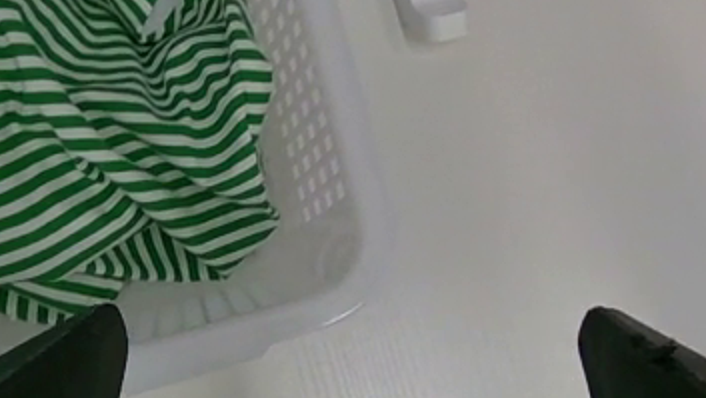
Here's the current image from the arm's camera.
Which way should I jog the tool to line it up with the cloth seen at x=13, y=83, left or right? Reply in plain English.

In the photo, the cloth seen at x=13, y=83 is found to the left of the gripper.

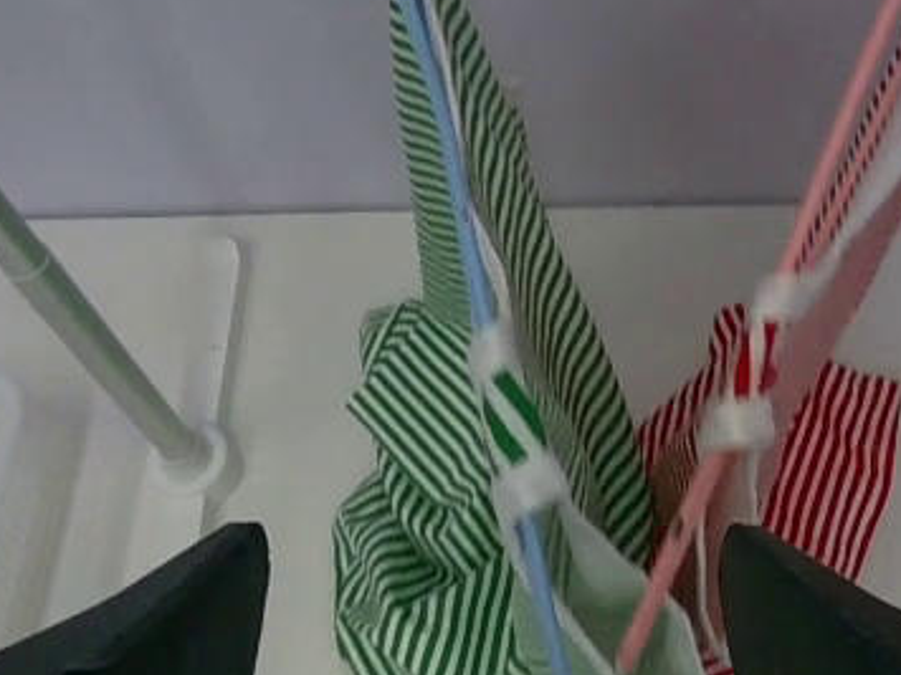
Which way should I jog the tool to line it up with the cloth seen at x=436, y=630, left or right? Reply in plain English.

In the photo, the cloth seen at x=436, y=630 is found to the left of the gripper.

